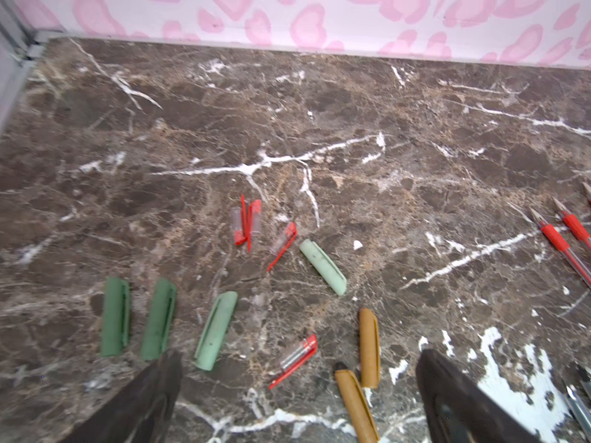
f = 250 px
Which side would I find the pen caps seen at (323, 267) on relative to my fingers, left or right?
Right.
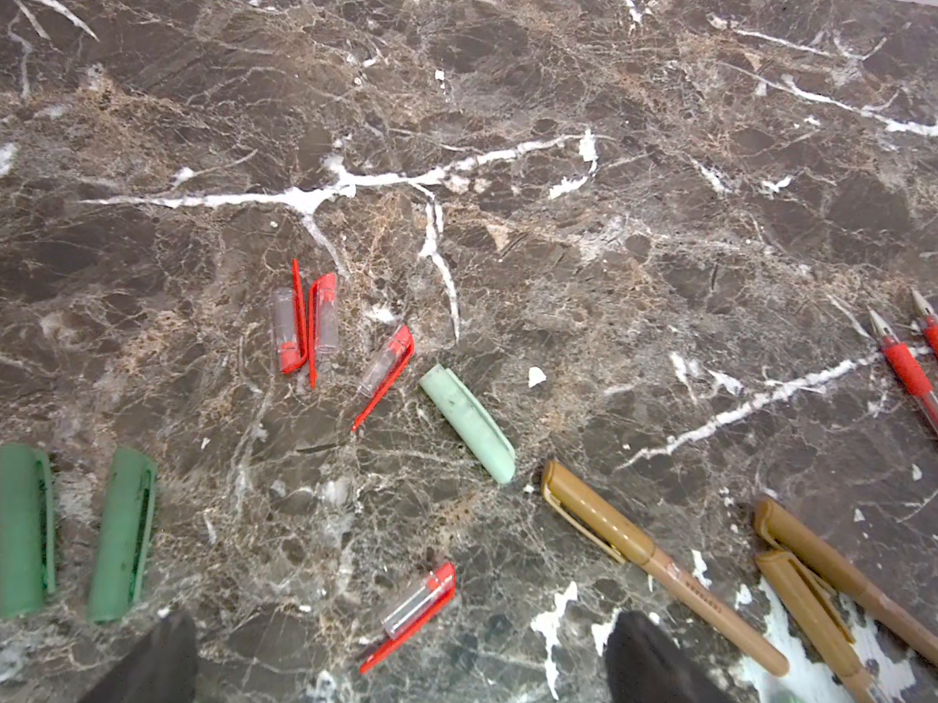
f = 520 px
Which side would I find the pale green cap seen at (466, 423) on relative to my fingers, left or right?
Right.
